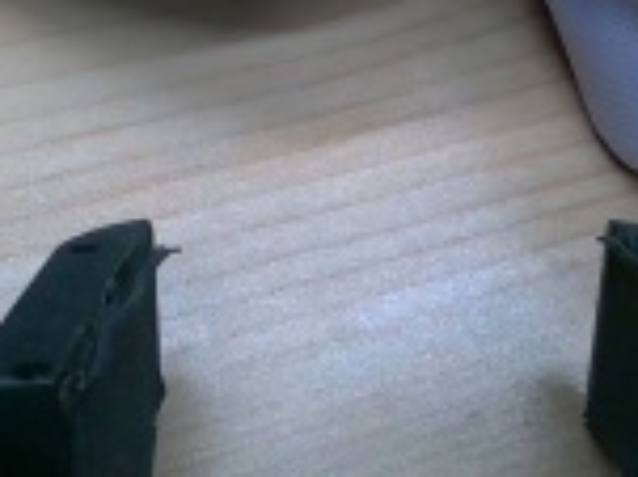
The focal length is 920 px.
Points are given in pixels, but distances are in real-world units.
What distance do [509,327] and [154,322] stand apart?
0.158 ft

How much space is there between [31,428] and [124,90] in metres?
0.077

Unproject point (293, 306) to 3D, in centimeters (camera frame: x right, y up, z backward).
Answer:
(-0.3, -0.9, -11.7)

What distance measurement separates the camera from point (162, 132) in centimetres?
13.0

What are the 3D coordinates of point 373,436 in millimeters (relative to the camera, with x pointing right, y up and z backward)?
(6, -23, -108)

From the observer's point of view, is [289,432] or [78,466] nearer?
[78,466]

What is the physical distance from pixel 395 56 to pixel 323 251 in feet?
0.116

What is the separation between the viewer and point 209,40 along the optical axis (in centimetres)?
13.9

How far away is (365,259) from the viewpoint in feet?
0.395

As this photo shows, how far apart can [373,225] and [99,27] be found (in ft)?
0.177

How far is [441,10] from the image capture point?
14.3 cm

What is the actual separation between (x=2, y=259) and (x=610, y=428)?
78 millimetres

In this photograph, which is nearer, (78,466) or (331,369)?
(78,466)

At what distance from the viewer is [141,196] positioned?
0.124 m

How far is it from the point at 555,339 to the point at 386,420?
2.4cm

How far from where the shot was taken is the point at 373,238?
4.80 inches

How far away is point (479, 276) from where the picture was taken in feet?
0.392

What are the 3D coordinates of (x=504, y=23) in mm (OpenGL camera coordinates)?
(29, 33, -142)

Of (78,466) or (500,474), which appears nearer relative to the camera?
(78,466)

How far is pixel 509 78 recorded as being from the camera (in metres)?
0.137

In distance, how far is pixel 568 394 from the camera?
11.2 centimetres
